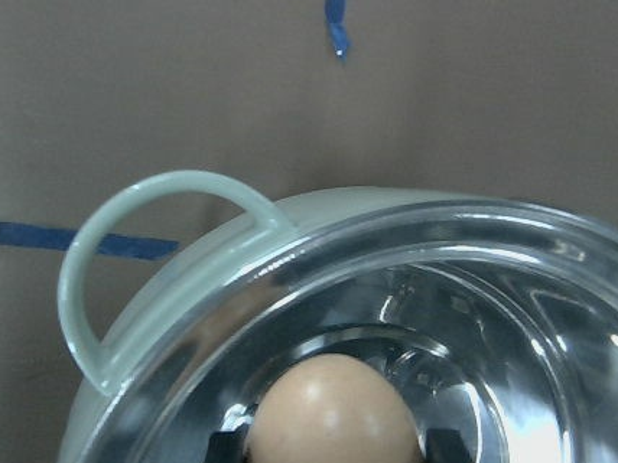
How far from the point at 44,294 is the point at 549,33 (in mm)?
277

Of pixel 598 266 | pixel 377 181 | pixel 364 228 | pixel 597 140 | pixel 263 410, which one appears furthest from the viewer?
pixel 597 140

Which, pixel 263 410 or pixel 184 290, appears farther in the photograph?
pixel 184 290

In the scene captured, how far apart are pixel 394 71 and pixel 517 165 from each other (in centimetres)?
7.9

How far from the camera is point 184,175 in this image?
0.191 m

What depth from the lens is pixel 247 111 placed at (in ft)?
1.020

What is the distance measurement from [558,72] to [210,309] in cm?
24.8

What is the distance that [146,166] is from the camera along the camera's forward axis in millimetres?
301

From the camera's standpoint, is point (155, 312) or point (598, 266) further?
point (598, 266)

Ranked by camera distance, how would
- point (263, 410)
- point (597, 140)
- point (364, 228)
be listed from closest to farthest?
1. point (263, 410)
2. point (364, 228)
3. point (597, 140)

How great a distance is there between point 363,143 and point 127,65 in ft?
0.378

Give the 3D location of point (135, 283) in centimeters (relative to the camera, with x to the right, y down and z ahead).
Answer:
(-7.9, 2.4, 30.2)

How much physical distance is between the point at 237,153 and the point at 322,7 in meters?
0.080

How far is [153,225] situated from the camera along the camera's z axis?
11.92 inches

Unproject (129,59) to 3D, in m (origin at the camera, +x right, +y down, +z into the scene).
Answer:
(-0.081, -0.077, 0.298)

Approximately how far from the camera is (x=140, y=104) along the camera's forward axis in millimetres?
300

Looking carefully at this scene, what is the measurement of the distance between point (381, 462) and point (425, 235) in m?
0.074

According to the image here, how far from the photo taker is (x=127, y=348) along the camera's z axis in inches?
7.33

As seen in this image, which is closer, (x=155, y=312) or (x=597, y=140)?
(x=155, y=312)

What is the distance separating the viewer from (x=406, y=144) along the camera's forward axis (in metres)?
0.329

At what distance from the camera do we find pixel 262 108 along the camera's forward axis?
313 millimetres

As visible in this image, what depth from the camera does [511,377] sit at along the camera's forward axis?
287 millimetres

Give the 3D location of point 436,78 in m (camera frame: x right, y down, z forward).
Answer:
(0.063, -0.075, 0.332)
